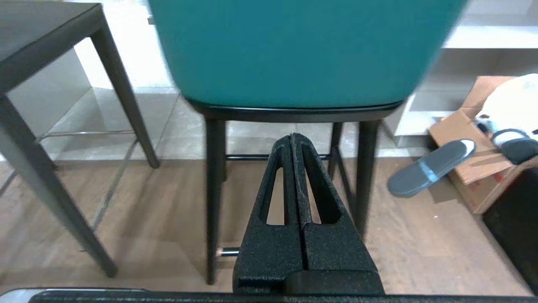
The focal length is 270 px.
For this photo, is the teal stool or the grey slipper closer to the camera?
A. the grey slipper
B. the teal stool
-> B
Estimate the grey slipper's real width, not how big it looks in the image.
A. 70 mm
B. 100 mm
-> B
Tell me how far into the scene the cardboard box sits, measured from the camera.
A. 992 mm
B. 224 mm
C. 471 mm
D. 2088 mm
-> A
